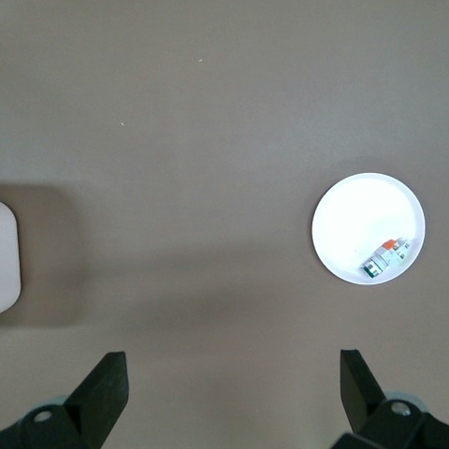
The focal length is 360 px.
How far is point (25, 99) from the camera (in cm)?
60.9
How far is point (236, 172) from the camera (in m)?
0.61
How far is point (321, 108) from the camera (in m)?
0.59
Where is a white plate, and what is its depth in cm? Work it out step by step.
Pixel: (369, 210)
Edge pixels: (312, 228), (425, 228)
Size in pixels = 425 - 312 = 113 px
Physical size ≈ 18.4 cm
Depth = focal length × physical size / size in pixels = 360 × 18.4 / 113 = 58.6 cm
